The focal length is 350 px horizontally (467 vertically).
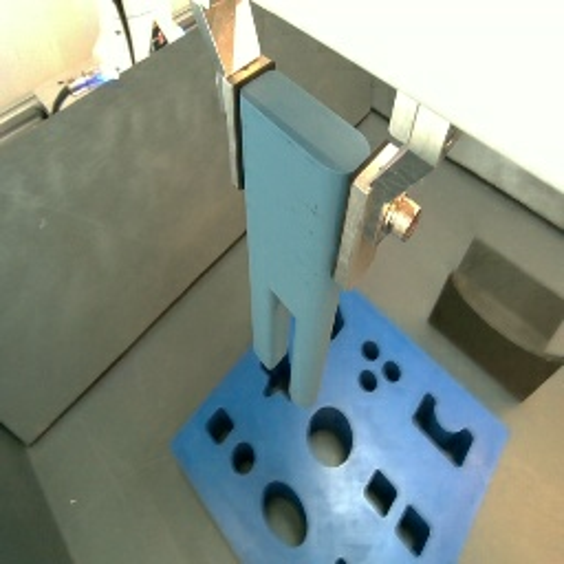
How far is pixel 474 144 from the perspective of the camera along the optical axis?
0.54m

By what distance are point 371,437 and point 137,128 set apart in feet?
1.20

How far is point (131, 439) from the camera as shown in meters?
0.38

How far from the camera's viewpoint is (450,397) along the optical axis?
0.34 meters

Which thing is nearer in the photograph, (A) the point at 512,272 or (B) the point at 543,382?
(B) the point at 543,382

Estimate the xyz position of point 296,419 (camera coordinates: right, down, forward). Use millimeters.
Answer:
(20, 98, 333)

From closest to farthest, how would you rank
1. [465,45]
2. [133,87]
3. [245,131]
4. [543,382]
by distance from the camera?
[465,45] < [245,131] < [543,382] < [133,87]

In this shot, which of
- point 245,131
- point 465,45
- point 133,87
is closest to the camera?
point 465,45

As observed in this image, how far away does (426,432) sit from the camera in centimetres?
35.6

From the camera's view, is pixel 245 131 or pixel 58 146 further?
pixel 58 146

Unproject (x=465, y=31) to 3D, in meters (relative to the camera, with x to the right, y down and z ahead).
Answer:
(0.036, -0.035, 0.064)

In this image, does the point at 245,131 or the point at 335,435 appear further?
the point at 335,435

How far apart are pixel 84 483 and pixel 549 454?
1.597ft

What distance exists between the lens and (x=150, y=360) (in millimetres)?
421

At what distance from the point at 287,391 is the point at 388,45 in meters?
0.34

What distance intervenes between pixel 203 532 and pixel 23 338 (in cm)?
24.2

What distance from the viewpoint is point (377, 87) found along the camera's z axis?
622 mm

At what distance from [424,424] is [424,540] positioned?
0.09 meters

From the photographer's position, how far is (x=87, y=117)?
38.3 cm

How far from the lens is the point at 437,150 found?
0.09m

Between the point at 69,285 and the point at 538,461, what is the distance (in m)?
0.52

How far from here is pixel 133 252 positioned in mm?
417

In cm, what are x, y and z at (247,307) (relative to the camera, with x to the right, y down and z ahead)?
(-3.6, 2.2, 45.1)
